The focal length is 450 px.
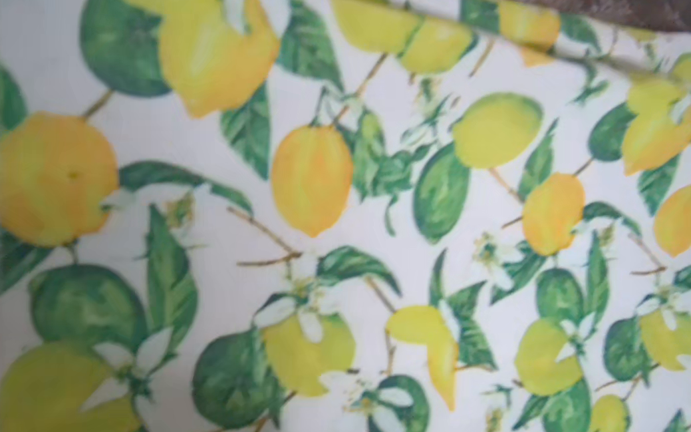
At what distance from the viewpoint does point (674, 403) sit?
157 millimetres

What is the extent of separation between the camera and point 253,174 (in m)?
0.098

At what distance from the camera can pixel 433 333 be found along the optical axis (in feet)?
0.394

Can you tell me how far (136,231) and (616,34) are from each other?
0.151m

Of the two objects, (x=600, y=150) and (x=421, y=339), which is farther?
(x=600, y=150)

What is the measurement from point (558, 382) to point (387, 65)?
9.9cm

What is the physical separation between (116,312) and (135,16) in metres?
0.056

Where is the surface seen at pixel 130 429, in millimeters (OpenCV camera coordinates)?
(-45, 42, 87)

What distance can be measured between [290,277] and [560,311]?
3.31 inches

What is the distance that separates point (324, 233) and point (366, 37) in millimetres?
44

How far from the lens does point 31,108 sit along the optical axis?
3.17 inches

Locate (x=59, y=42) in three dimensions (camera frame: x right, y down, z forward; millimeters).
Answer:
(-55, -31, 82)

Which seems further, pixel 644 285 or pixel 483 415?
pixel 644 285

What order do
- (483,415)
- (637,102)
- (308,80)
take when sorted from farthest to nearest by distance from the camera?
1. (637,102)
2. (483,415)
3. (308,80)

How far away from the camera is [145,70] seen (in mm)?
87

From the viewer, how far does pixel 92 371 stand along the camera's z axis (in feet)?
0.277

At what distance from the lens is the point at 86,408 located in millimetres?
84

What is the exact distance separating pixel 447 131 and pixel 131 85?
0.248 ft

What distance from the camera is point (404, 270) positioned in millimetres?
116

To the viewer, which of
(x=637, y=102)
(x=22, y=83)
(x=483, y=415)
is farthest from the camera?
(x=637, y=102)

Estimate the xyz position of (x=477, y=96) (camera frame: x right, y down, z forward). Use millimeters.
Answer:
(33, -28, 122)

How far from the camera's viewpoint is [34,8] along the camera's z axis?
0.081 meters
